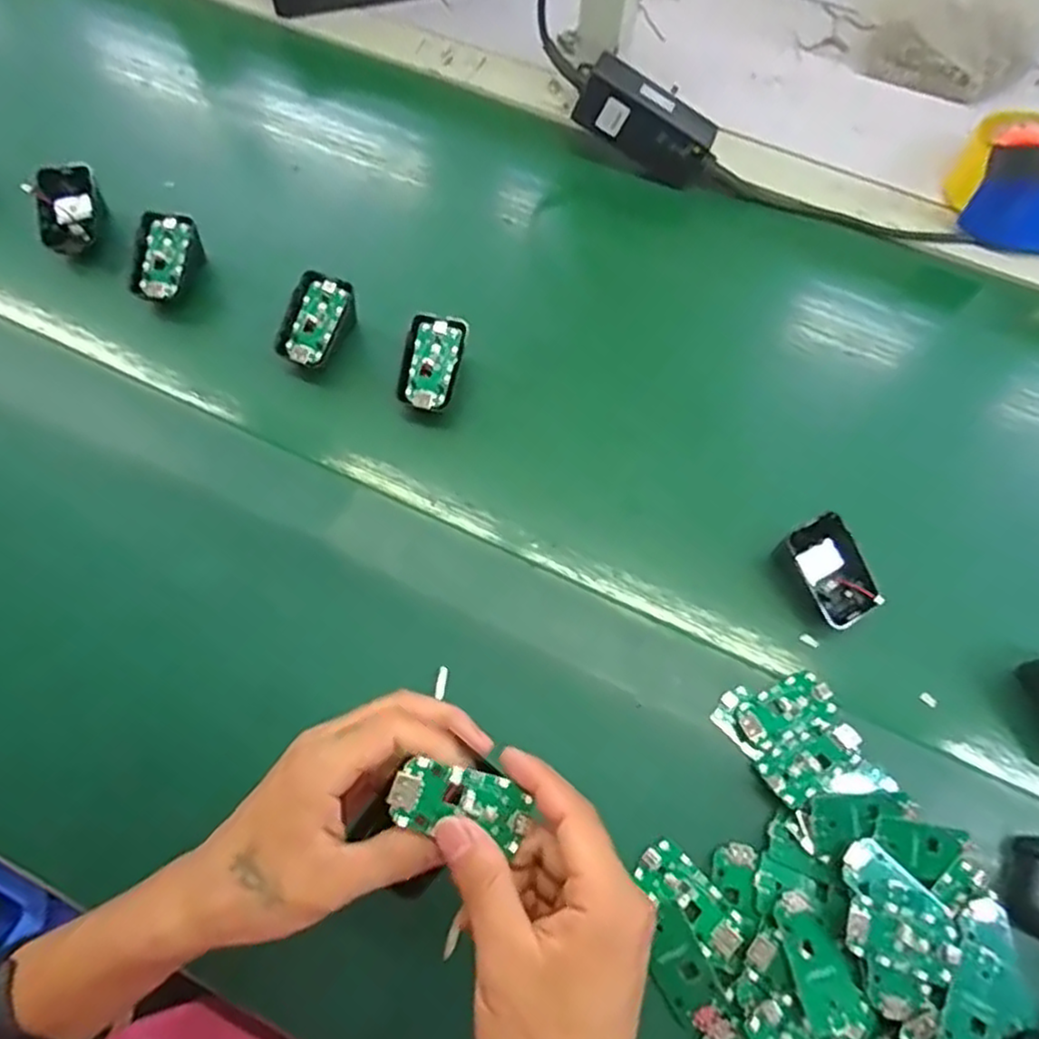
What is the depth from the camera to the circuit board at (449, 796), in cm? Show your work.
Edges: (391, 783), (529, 825)
Real size parallel to the image plane ≈ 6.2 cm
Size in the image = √((529 − 391)² + (825 − 783)²) = 144 px
Focal length ≈ 690 px
Distance = focal length × real size ÷ size in the image = 690 × 6.2 ÷ 144 = 29.7 cm
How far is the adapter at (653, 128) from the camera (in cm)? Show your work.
Edges: (586, 82), (703, 165)
Real size parallel to the image plane ≈ 12.1 cm
Size in the image = √((703 − 586)² + (165 − 82)²) = 143 px
Distance = focal length × real size ÷ size in the image = 690 × 12.1 ÷ 143 = 58.4 cm
